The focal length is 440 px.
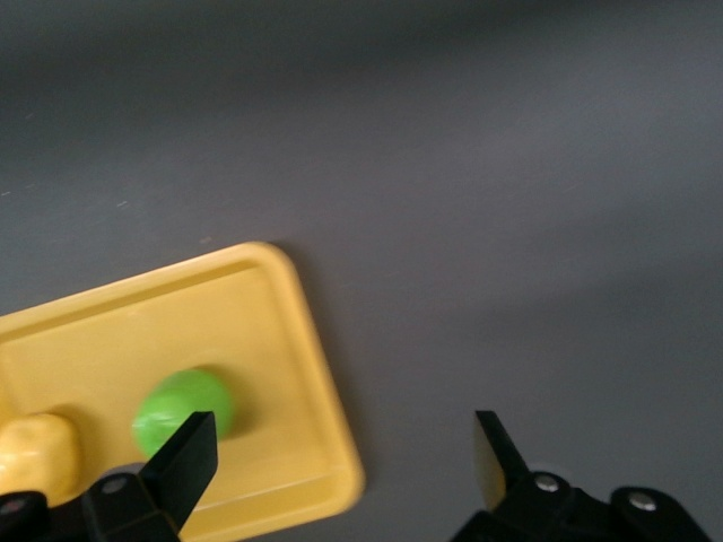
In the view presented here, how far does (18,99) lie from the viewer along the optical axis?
375 mm

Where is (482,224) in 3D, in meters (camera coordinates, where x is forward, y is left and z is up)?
(0.387, -0.105, 0.043)

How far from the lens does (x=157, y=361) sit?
40.6 cm

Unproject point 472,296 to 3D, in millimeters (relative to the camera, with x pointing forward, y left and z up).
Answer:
(396, -98, -21)

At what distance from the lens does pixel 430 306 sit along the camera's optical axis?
397mm

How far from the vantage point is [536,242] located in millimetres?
389

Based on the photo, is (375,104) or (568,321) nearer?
(375,104)

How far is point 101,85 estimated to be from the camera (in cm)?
37.2

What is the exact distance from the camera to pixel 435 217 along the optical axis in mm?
386

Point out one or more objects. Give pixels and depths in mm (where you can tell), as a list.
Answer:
- tray (288, 328): 400 mm
- apple (182, 410)
- potato (40, 453): 378 mm

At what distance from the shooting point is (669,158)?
0.380m

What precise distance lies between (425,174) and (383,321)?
136 mm

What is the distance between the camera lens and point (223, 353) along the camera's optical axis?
0.405m

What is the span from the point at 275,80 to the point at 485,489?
13.78 inches

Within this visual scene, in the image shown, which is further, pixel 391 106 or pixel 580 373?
pixel 580 373

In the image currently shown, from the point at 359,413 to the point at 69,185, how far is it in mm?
333

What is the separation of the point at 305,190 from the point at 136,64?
0.179m
